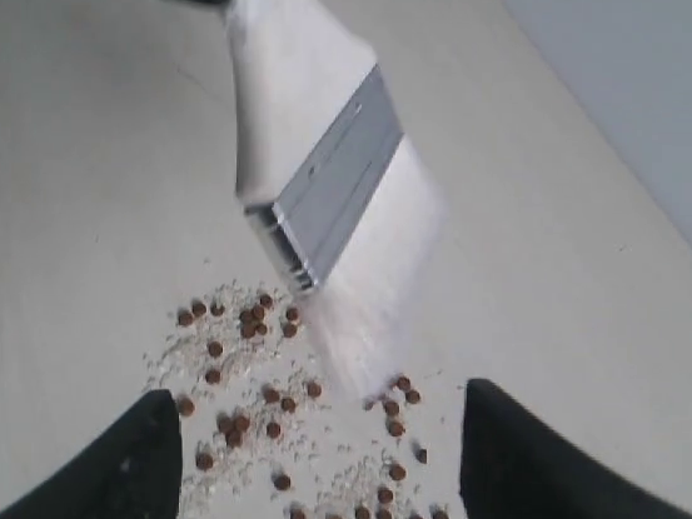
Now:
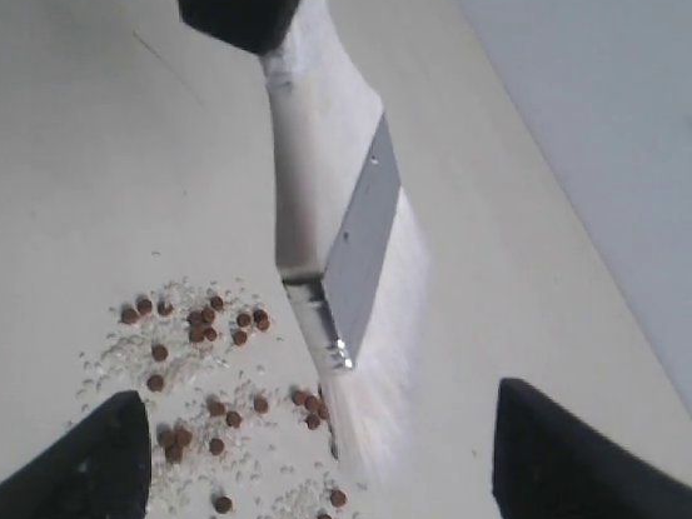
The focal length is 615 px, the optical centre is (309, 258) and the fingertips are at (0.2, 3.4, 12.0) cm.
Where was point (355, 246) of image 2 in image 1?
[324, 180]
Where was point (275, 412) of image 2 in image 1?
[329, 395]
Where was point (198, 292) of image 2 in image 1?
[247, 292]
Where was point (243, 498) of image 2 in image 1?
[302, 476]
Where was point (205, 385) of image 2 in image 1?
[260, 376]
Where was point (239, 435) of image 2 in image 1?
[295, 419]
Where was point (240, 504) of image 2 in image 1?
[300, 482]
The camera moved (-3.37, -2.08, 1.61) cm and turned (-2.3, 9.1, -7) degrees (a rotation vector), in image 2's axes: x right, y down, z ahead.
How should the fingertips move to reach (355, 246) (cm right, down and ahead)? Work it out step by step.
In image 1: (324, 180)
Lens distortion: small
With the camera's turn undone = (324, 180) rotated by (2.3, -9.1, 7) degrees = (237, 151)
Shift in x = 237 - 355 = -118 px
Pixels from centre = 237 - 309 = -72 px
Depth = (focal length * move right - pixels from centre * move ahead) / shift = (615 * (-3.37) - (-72) * 1.61) / (-118) = (-2072.55 - (-115.92)) / (-118) = -1956.63 / (-118) = 16.6 cm
Right of the camera = (x - centre x) * depth / focal length = (355 - 309) * 16.6 / 615 = 1.2 cm
Down from the camera = (y - centre y) * depth / focal length = (246 - 258) * 16.6 / 615 = -0.3 cm
From the fingertips = (right, down, depth) - fingertips = (1.2, -0.3, 16.6) - (0.2, 3.4, 12.0) = (1.0, -3.7, 4.6) cm
Between the fingers? no
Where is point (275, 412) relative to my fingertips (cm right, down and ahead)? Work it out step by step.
In image 1: (329, 395)
Lens distortion: small
With the camera's turn undone = (329, 395) rotated by (2.3, -9.1, 7) degrees = (216, 366)
Shift in x = 216 - 275 = -59 px
Pixels from centre = 216 - 309 = -93 px
Depth = (focal length * move right - pixels from centre * move ahead) / shift = (615 * (-3.37) - (-93) * 1.61) / (-59) = (-2072.55 - (-149.73)) / (-59) = -1922.82 / (-59) = 32.6 cm
Right of the camera = (x - centre x) * depth / focal length = (275 - 309) * 32.6 / 615 = -1.8 cm
Down from the camera = (y - centre y) * depth / focal length = (412 - 258) * 32.6 / 615 = 8.2 cm
From the fingertips = (right, down, depth) - fingertips = (-1.8, 8.2, 32.6) - (0.2, 3.4, 12.0) = (-2.0, 4.8, 20.6) cm
Between the fingers? no
